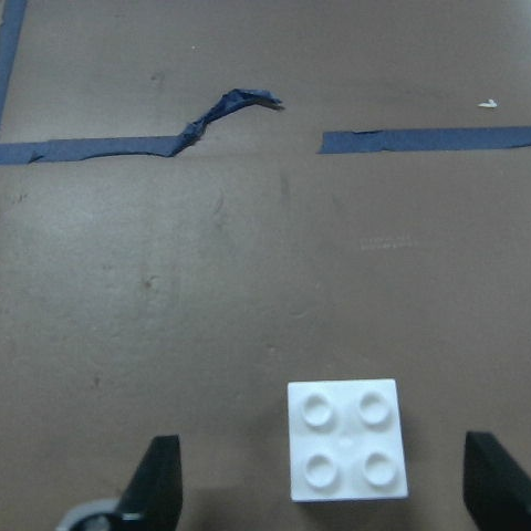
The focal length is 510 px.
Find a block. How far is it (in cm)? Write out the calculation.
Location: (347, 456)
Edge pixels: (345, 381), (349, 499)
Size in pixels = √((349 - 345)² + (499 - 381)²) = 118 px
True size ≈ 3.2 cm
Depth = focal length · true size / size in pixels = 510 · 3.2 / 118 = 13.8 cm
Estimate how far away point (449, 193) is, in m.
0.196
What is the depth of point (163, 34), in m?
0.228
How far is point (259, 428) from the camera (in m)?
0.167
